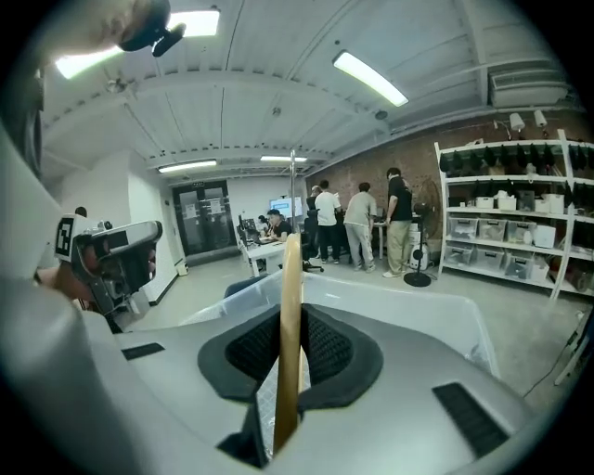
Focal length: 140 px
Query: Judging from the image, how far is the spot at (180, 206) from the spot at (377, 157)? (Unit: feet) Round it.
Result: about 20 ft
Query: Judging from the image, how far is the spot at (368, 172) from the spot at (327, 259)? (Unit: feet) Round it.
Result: about 8 ft
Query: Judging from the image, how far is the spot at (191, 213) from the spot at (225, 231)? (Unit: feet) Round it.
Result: about 5 ft
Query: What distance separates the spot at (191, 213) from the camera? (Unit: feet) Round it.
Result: about 14 ft
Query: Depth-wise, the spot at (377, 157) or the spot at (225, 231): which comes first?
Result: the spot at (377, 157)
